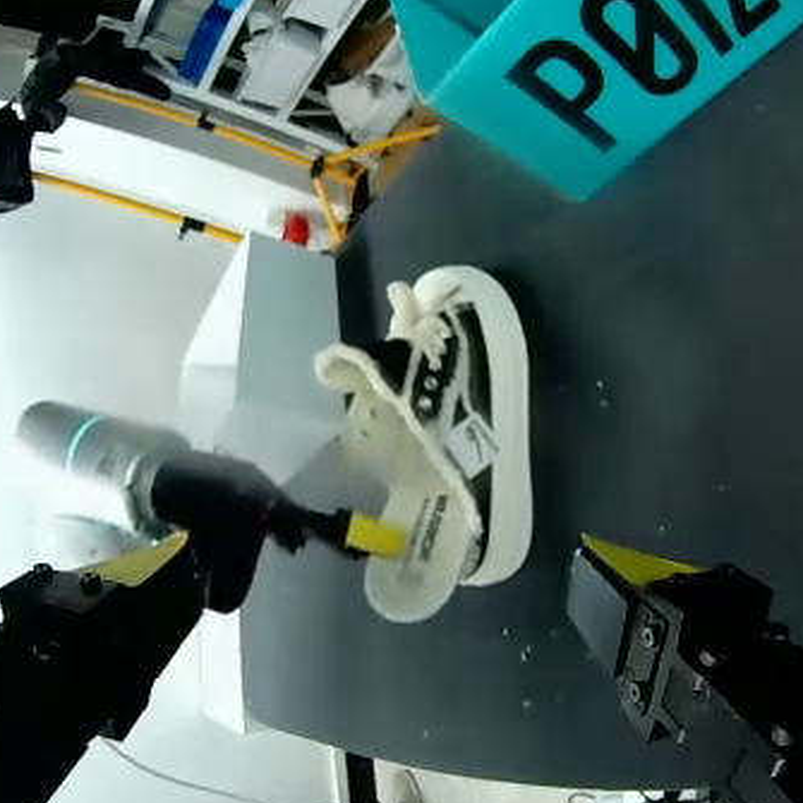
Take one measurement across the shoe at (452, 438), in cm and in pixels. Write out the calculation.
True size: about 13.5 cm
Opposite edges: (350, 461), (525, 423)
Size in the image = sqrt((525 - 350)^2 + (461 - 423)^2) = 179 px
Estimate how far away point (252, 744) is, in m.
1.341
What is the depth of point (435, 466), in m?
0.335
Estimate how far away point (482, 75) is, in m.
0.266
